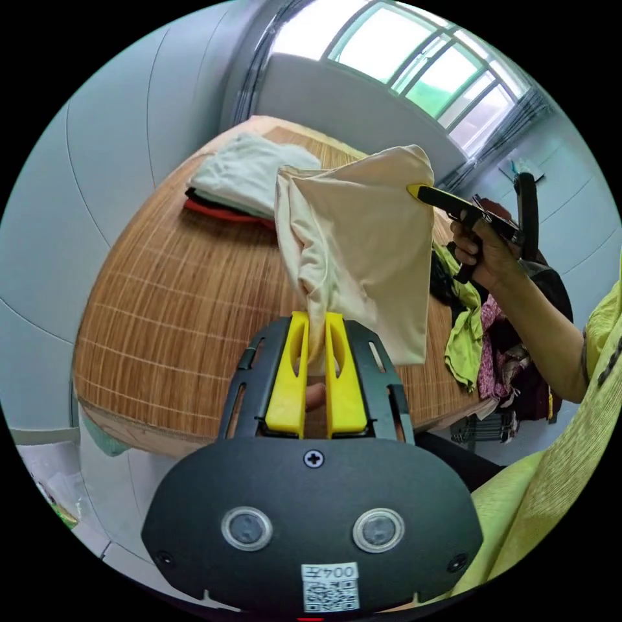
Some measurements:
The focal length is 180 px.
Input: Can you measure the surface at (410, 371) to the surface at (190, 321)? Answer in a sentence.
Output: The straight-line distance between the surface at (410, 371) and the surface at (190, 321) is 516 mm.
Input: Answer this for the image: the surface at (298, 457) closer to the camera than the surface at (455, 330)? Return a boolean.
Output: True
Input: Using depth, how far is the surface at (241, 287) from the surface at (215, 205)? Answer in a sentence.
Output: Measured point to point, the surface at (241, 287) and the surface at (215, 205) are 226 mm apart.
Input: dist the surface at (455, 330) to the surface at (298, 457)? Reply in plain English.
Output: Straight-line distance, the surface at (455, 330) to the surface at (298, 457): 765 mm.
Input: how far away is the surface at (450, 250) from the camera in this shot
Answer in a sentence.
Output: The surface at (450, 250) sits 808 mm from the camera.
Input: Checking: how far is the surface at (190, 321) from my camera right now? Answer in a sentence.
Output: In camera coordinates, the surface at (190, 321) has a depth of 281 mm.
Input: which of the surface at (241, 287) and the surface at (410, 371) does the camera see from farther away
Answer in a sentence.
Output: Between the surface at (241, 287) and the surface at (410, 371), the greater distance from the camera belongs to the surface at (410, 371).
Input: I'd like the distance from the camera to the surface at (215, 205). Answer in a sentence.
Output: The scene depth at the surface at (215, 205) is 352 mm.
